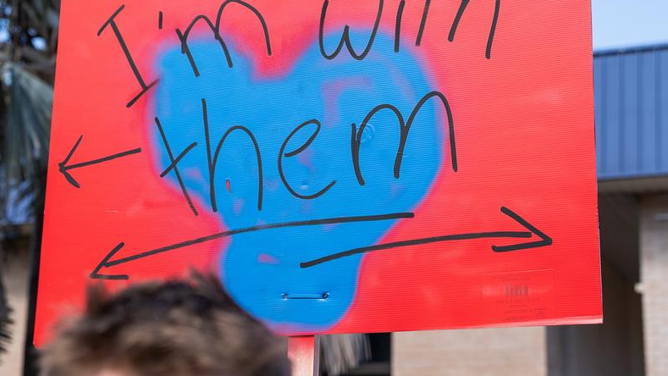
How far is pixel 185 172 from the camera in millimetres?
3061

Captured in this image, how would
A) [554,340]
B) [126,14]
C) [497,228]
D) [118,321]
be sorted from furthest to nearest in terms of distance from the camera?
[554,340], [126,14], [497,228], [118,321]

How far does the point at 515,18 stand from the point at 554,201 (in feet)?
1.58

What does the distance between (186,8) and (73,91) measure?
15.9 inches

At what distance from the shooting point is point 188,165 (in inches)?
121

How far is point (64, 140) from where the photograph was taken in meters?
3.21

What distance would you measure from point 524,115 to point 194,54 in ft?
3.08

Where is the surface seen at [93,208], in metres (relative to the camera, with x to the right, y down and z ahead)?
(-0.64, 0.06, 3.10)

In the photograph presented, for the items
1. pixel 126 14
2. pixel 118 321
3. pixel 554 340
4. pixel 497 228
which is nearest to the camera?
pixel 118 321

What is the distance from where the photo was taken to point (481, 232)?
2756 mm

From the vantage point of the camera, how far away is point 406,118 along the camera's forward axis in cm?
291

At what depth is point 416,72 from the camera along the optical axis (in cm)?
294

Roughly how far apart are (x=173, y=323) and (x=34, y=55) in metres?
8.80

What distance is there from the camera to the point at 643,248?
11043 millimetres

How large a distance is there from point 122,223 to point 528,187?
1.07 m

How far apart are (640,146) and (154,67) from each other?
785cm

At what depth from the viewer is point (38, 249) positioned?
358 inches

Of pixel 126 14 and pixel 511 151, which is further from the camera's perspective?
pixel 126 14

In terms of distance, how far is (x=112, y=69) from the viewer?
328cm

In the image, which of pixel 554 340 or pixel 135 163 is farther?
pixel 554 340

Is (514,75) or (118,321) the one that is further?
(514,75)

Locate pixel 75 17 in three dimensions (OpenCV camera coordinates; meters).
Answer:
(-0.75, -0.50, 3.36)

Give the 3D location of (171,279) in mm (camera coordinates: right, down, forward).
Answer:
(-183, 103, 1302)
